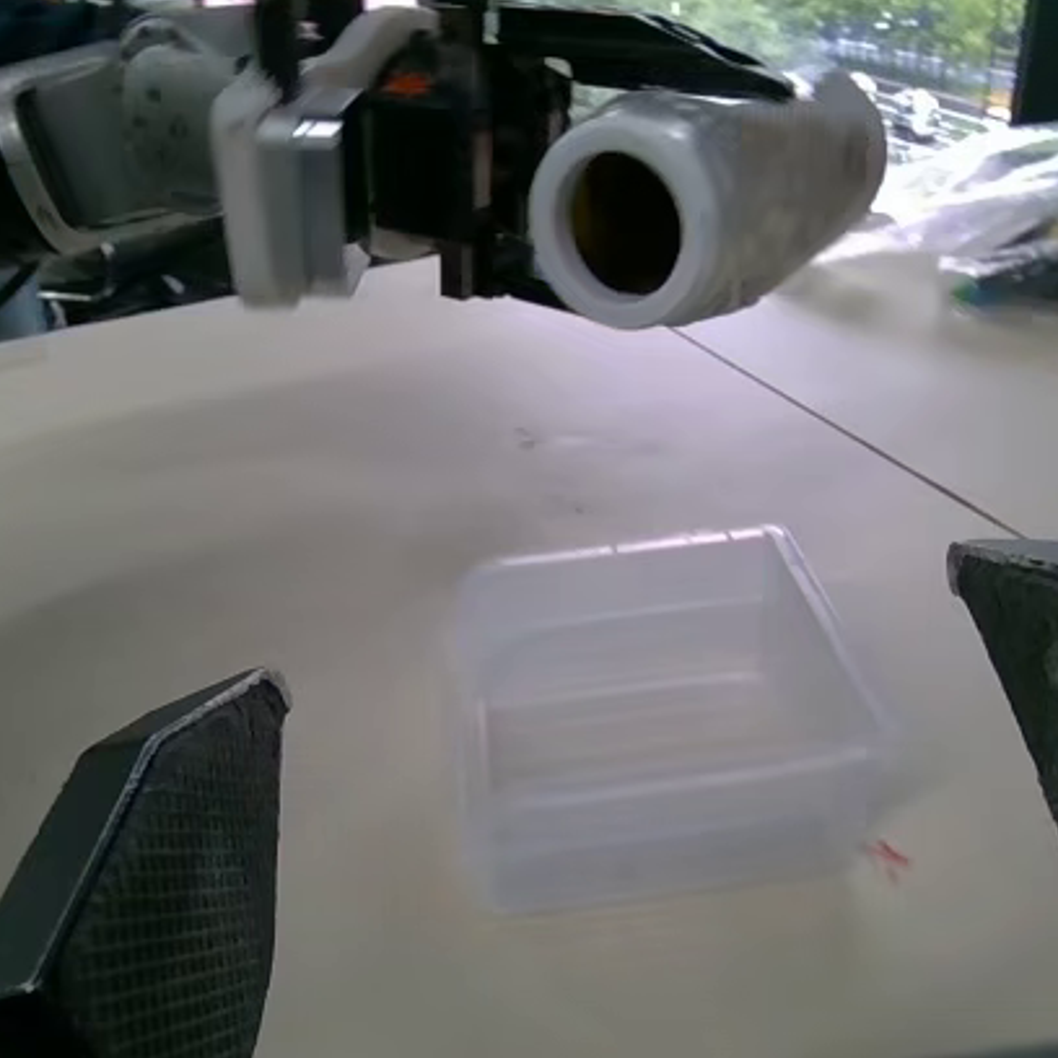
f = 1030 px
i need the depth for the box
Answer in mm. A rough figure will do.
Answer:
289
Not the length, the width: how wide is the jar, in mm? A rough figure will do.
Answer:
44
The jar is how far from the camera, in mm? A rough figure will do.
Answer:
202
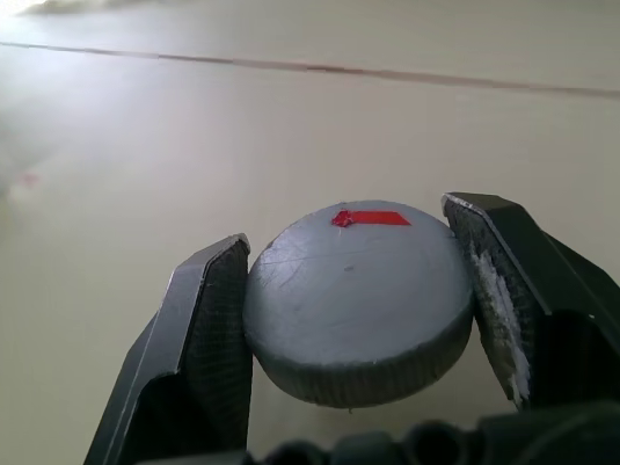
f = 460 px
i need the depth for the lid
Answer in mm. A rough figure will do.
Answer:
82
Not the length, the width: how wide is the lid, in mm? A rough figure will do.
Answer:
42
